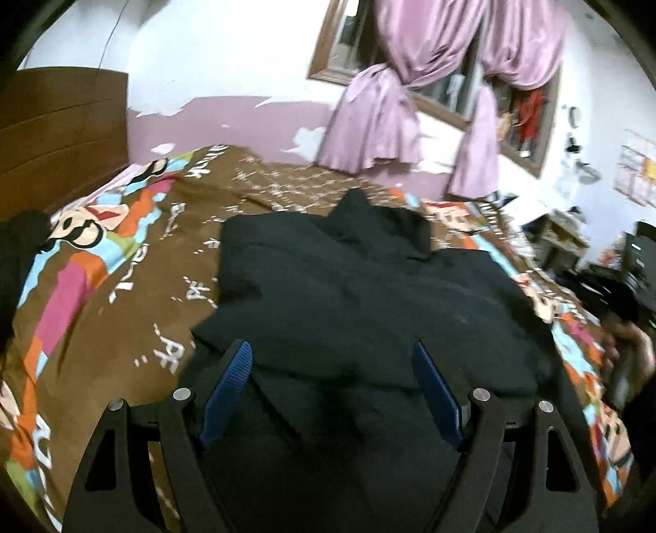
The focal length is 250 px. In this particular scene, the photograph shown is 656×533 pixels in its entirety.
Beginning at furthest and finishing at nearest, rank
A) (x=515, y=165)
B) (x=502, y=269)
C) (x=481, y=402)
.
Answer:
(x=515, y=165) → (x=502, y=269) → (x=481, y=402)

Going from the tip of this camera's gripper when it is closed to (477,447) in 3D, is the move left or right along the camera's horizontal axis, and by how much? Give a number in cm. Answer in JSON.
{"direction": "right", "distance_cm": 4.0}

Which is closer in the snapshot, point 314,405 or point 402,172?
point 314,405

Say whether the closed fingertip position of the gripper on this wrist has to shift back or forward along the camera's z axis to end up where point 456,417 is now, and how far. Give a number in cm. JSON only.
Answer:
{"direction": "back", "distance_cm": 6.8}

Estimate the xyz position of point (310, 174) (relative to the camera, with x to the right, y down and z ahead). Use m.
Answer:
(-0.076, -0.409, 0.941)

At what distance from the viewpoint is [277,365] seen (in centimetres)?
18.0

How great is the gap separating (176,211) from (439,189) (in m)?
1.306

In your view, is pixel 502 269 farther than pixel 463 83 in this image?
No

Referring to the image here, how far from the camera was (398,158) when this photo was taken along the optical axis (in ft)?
3.526

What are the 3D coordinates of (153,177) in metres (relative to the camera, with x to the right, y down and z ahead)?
(-0.603, -0.339, 0.651)

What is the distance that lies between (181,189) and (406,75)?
1.112 meters

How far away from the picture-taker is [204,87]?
77.5 centimetres

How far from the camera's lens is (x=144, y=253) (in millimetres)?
319

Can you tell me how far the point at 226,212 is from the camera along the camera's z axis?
0.437 meters

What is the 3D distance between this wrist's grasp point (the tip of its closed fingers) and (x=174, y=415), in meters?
0.087

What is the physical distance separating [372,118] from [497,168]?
2.881 feet

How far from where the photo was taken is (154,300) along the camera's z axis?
0.241m

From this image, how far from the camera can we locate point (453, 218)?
1.033 meters

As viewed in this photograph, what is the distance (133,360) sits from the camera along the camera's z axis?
0.174 meters

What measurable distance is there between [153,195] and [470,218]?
133.4cm

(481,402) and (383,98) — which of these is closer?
(481,402)

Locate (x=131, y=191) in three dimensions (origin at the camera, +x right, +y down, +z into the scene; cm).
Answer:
(-61.7, -26.5, 56.8)

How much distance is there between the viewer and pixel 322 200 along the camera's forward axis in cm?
65.2

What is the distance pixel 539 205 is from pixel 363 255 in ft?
4.848

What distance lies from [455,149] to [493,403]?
57.89 inches

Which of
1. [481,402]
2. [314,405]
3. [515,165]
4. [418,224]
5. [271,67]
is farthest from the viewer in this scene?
[515,165]

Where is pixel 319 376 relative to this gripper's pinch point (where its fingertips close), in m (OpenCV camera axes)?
(-0.008, 0.041, 0.049)
